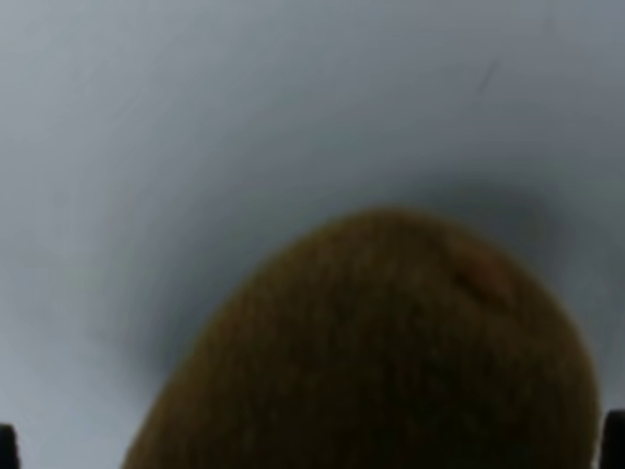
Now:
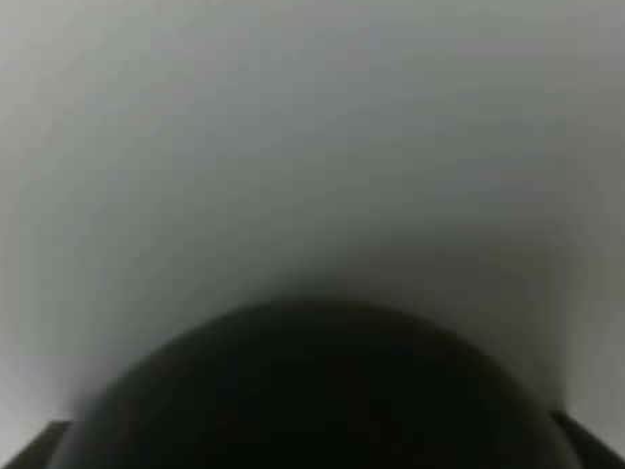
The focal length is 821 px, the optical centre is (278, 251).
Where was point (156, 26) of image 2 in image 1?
out of view
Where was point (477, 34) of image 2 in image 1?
out of view
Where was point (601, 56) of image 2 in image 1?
out of view
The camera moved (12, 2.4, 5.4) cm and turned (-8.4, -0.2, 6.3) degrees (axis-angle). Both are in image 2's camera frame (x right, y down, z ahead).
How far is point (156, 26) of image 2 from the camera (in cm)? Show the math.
Match in image 1: out of view, so can't triangulate
Depth ~ 9.4 cm
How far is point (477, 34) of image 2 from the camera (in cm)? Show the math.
Match in image 1: out of view, so can't triangulate
Depth ~ 9.5 cm
